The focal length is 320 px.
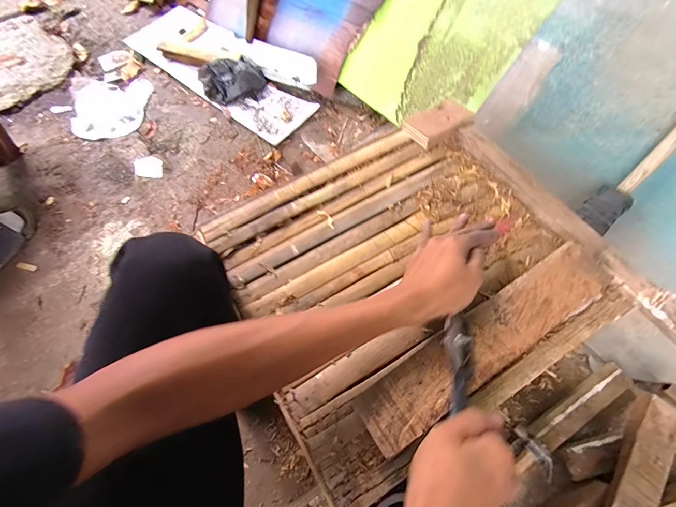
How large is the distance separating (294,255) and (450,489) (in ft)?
0.935

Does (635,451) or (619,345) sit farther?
(619,345)

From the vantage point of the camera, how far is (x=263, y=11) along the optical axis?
1093 millimetres

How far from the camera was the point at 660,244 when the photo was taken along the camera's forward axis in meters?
0.619

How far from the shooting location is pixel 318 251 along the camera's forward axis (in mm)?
416

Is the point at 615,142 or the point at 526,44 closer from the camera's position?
the point at 615,142

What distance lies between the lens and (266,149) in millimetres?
1003

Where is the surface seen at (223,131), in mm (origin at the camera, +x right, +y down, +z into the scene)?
(-384, -412, 1065)

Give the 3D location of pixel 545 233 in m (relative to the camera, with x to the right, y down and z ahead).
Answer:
(0.268, -0.026, 0.409)

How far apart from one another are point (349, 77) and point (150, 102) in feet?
2.314

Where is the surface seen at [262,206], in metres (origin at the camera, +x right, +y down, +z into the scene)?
(-0.105, -0.066, 0.442)

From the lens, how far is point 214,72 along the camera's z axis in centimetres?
110.4

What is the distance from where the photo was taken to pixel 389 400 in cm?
29.6

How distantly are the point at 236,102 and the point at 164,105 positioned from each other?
26.9cm

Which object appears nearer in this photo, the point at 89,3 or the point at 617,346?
the point at 617,346

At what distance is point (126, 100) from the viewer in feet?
3.654

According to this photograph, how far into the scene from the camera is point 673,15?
1.835ft

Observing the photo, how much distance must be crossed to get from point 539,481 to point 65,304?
114.1cm

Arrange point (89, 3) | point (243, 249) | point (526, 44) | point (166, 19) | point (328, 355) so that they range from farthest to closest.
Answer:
1. point (89, 3)
2. point (166, 19)
3. point (526, 44)
4. point (243, 249)
5. point (328, 355)

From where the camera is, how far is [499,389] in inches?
13.13

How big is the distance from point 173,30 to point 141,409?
1.482 metres

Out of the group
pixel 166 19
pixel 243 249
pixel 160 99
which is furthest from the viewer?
pixel 166 19

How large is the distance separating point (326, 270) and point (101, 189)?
0.936 metres
